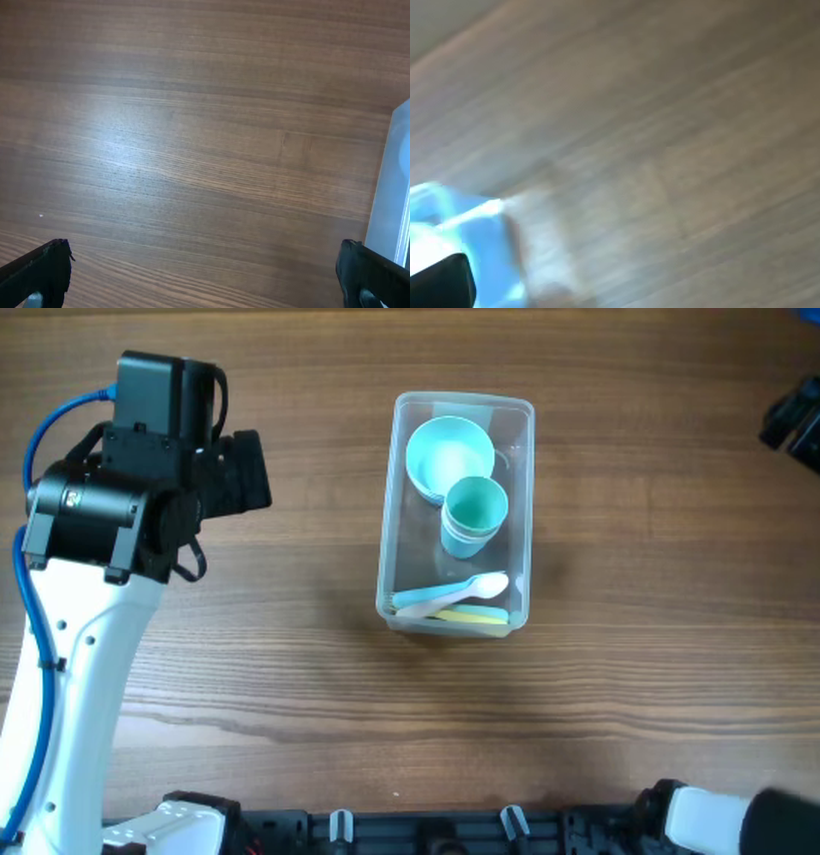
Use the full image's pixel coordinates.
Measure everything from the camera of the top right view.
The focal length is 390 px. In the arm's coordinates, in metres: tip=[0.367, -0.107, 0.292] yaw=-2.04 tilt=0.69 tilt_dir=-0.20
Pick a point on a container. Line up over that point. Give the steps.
Container: at (469, 241)
Spot straight below the gripper: (738, 236)
Error right in the picture: about -0.247 m
Error up in the picture: about -0.006 m
Picture right, in the arm's axes = (cos(yaw), sin(yaw)) = (cos(-2.04), sin(-2.04)) = (-0.452, -0.892)
Picture up, in the arm's axes = (-sin(yaw), cos(yaw)) = (0.892, -0.452)
Move = error right * picture right + error up * picture up = -0.247 * (-0.452, -0.892) + (-0.006) * (0.892, -0.452) = (0.106, 0.223) m
Target = tip + move = (0.367, -0.107) + (0.106, 0.223) = (0.473, 0.116) m
Distance to move = sqrt(0.106^2 + 0.223^2) = 0.247 m
Lined up before moving (within 0.02 m)? 0.247 >= 0.02, so no
